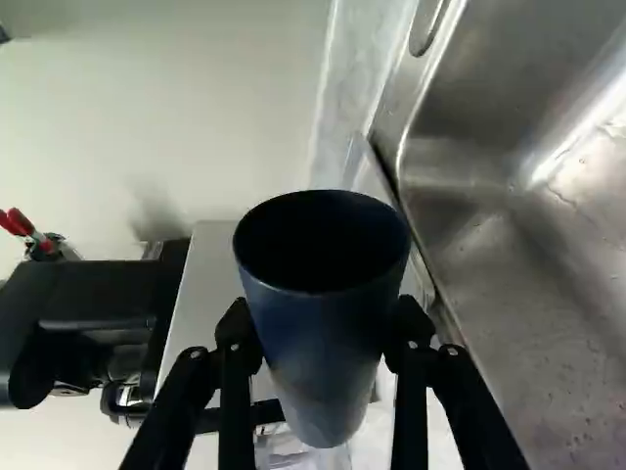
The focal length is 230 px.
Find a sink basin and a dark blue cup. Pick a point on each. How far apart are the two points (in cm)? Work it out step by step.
Sink basin: pixel (499, 131), depth ≈ 30.0 cm
Dark blue cup: pixel (323, 255), depth ≈ 16.7 cm
Offset across the image ≈ 27.8 cm
Depth offset = 30.0 - 16.7 = 13.3 cm
Straight-line distance = sqrt(offset across the image^2 + depth offset^2) = sqrt(27.8^2 + 13.3^2) = 30.8 cm
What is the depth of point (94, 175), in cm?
46.3
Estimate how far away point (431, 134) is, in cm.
30.3
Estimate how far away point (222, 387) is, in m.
0.102
